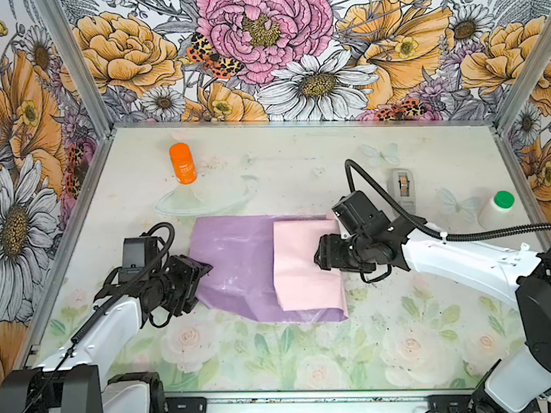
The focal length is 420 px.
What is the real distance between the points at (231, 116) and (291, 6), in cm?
40.3
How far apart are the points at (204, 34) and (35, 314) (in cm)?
76.2
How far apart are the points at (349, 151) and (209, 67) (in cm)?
45.4
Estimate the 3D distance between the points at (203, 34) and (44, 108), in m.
0.416
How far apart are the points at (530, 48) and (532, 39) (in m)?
0.028
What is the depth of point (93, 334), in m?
0.519
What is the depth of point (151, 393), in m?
0.668
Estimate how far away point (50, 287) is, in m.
0.969
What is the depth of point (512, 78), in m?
1.171
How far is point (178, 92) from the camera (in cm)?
121.5
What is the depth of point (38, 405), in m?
0.454
